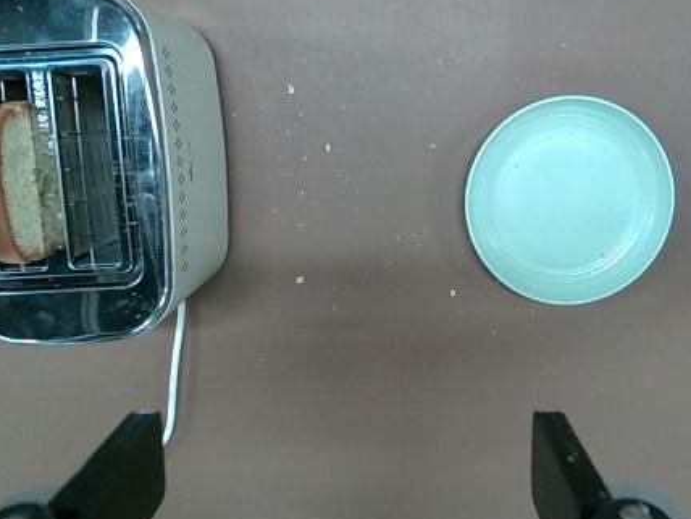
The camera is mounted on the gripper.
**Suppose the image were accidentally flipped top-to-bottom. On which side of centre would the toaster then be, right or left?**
left

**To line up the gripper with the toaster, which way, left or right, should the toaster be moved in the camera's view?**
right

